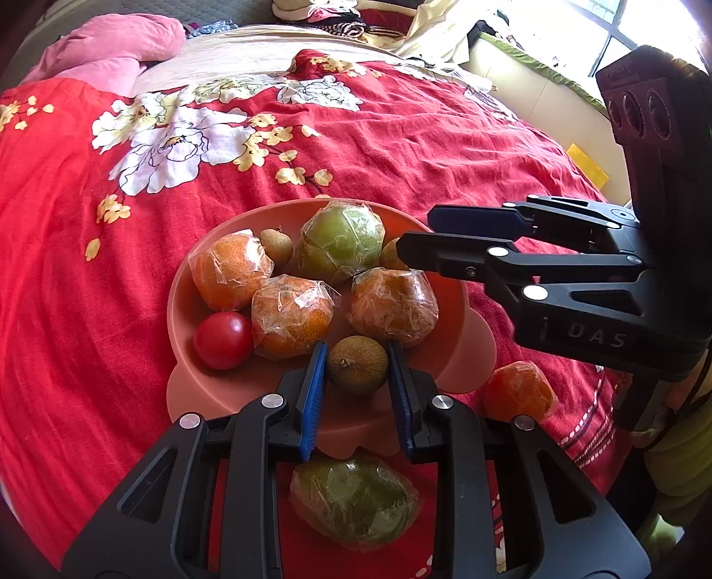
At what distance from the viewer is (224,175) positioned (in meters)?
0.178

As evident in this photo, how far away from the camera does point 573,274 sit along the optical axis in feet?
0.232

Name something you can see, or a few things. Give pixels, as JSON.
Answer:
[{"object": "window", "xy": [623, 35]}]

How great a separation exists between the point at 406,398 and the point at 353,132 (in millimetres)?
228

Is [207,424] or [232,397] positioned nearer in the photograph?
[207,424]

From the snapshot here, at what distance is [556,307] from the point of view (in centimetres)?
5.9

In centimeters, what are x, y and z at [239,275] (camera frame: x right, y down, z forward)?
(-5.2, -0.4, 11.5)

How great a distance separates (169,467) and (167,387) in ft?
0.178

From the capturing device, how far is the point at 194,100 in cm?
24.9

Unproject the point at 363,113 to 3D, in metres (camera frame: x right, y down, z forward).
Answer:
(0.009, -0.188, 0.258)

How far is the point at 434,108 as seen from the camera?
323 millimetres

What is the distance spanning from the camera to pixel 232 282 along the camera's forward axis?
115 millimetres

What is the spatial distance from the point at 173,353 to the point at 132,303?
0.040 meters

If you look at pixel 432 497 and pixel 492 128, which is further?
pixel 492 128

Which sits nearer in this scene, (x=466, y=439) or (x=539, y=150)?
(x=466, y=439)

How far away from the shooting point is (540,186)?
0.260 metres

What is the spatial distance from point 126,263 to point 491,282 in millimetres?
189

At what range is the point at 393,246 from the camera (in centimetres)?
15.4
